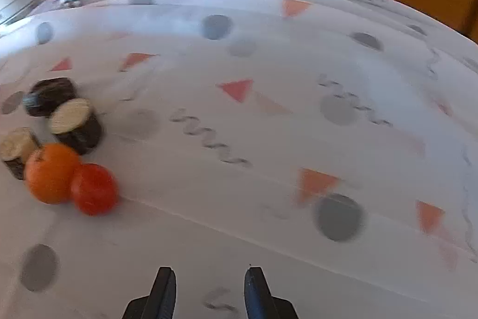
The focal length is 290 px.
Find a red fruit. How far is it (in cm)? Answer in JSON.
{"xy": [94, 189], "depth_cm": 15.3}
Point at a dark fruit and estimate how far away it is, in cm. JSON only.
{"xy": [49, 97], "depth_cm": 18.8}
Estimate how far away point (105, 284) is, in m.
0.150
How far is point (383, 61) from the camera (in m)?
0.188
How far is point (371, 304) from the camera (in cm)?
13.1
